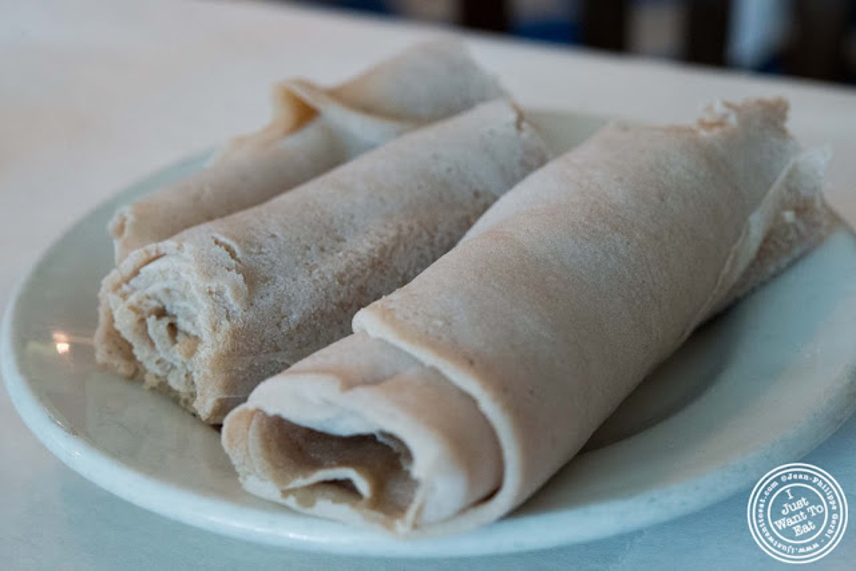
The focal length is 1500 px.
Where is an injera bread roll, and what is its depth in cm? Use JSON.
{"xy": [532, 325], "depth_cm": 26.7}
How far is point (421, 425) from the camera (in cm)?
24.6
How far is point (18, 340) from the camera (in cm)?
30.9
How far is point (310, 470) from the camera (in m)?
0.262
